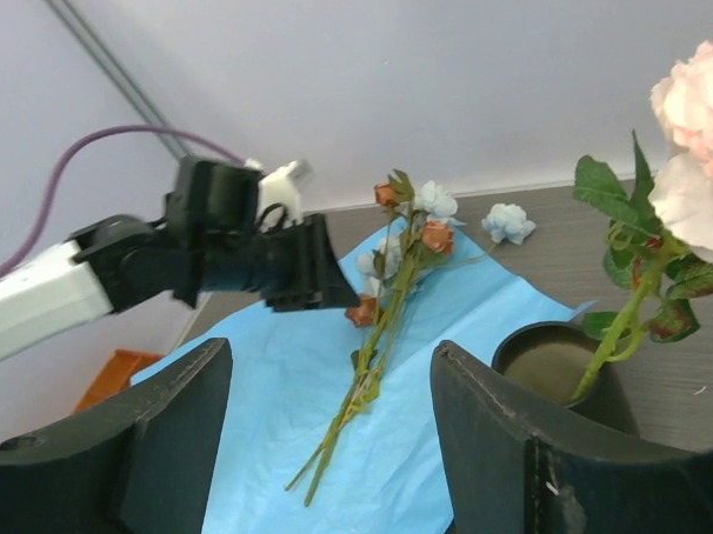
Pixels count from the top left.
Which side of the fingers is the vase at (x=542, y=358) on, and how far over (m)?
right 0.144 m
From the wrist camera, does the paper at (x=375, y=518) show up left or right of the gripper?
right
Does the TCP fall short of the paper at (x=375, y=518) after 0.04 m along its heading? (yes/no)
yes
How much more must the gripper move forward for its fingers to be level with the vase at (x=542, y=358) (m)?
0.104 m
